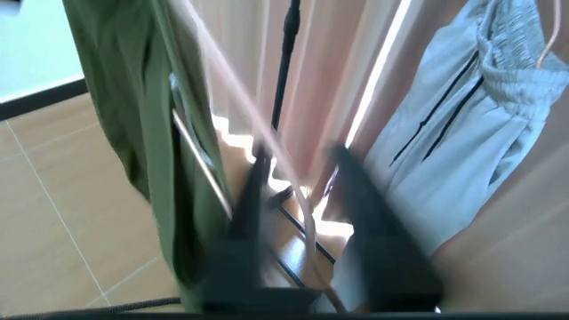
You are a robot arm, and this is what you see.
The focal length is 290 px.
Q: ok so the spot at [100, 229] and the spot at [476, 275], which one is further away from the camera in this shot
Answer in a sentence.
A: Between the spot at [100, 229] and the spot at [476, 275], the object deeper in the scene is the spot at [100, 229].
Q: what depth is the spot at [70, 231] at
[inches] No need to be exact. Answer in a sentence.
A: The distance between the camera and the spot at [70, 231] comes out to 42 inches.
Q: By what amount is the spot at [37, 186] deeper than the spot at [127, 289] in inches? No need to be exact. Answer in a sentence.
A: The range offset of the spot at [37, 186] beyond the spot at [127, 289] is 8 inches.
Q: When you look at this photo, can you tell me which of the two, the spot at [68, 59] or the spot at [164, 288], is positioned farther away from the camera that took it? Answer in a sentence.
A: Of the spot at [68, 59] and the spot at [164, 288], the one sitting further away is the spot at [68, 59].
